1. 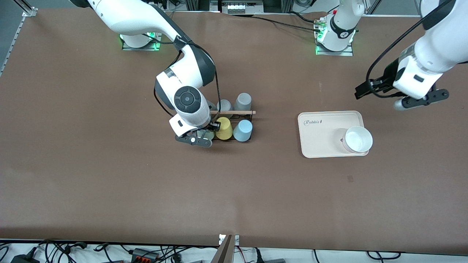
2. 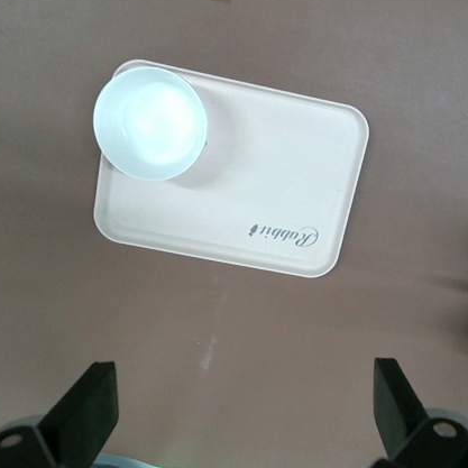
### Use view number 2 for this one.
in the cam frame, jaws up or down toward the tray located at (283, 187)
up

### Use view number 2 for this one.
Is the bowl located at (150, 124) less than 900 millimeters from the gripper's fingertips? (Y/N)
Y

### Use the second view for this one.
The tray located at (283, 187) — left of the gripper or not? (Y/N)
N

